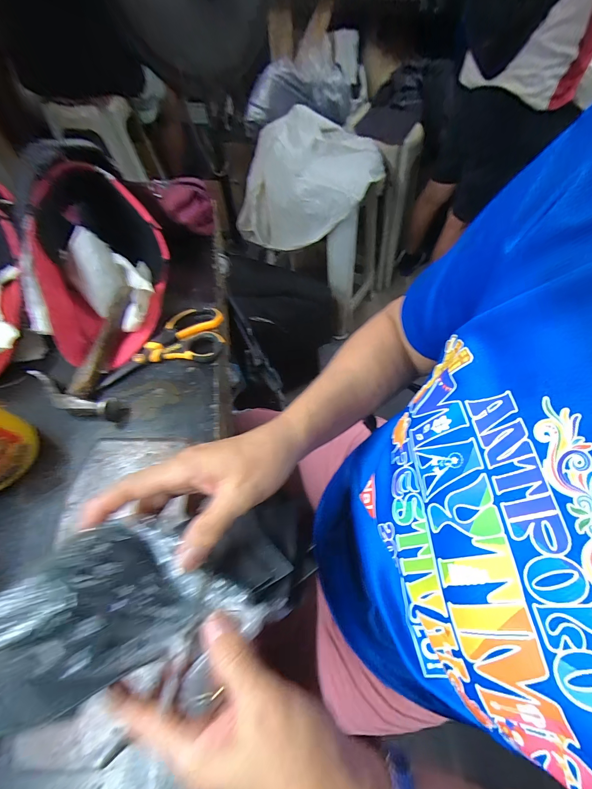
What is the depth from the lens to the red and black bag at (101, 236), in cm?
40.8
